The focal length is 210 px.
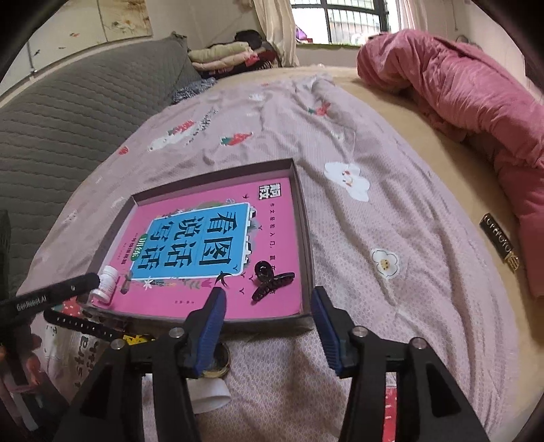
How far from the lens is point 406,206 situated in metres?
0.224

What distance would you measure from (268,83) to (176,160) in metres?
0.621

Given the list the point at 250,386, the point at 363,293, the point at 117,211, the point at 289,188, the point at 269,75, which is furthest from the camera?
the point at 269,75

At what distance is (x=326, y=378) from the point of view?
0.129m

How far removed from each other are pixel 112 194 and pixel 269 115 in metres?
0.442

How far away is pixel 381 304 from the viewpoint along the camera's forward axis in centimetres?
17.2

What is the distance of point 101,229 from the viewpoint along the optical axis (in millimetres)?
319

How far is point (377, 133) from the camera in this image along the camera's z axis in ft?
1.071

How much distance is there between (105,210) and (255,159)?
13.91 inches

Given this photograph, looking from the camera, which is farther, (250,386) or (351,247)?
(351,247)

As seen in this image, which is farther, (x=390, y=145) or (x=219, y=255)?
(x=390, y=145)

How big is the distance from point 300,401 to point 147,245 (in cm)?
27.5

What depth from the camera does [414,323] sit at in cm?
15.0

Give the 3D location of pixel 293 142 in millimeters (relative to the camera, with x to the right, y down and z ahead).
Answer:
(45, -184, 374)

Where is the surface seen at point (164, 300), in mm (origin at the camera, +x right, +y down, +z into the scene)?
(-117, 69, 202)

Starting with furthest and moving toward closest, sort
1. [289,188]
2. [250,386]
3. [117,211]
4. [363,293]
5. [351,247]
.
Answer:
[117,211] → [289,188] → [351,247] → [363,293] → [250,386]

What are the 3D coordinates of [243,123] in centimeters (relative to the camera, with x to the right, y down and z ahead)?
(-6.9, -29.5, 47.6)

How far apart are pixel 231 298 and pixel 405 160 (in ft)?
1.164

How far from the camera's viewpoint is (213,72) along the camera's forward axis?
4.319 feet

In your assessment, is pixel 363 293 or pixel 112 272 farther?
pixel 112 272

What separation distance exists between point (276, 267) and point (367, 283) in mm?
93

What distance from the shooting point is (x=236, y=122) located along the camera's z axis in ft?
1.590

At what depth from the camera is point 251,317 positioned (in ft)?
0.579
